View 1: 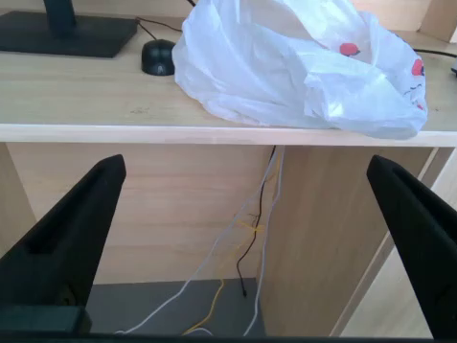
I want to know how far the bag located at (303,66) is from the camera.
I'd estimate 21.8 centimeters.
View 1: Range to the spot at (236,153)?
I'd say 81.1 centimeters.
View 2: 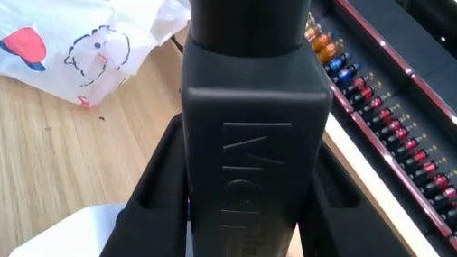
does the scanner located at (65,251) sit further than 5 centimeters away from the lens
Yes
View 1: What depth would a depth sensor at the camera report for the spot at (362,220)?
About 48.8 centimeters.
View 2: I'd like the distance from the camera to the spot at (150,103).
It's roughly 38.2 centimeters from the lens.
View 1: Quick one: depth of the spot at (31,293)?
That's 6.7 centimeters.
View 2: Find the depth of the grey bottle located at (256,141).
About 6.9 centimeters from the camera.
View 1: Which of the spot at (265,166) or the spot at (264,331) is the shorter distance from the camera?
The spot at (265,166) is nearer.
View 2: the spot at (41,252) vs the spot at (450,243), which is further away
The spot at (450,243) is farther.
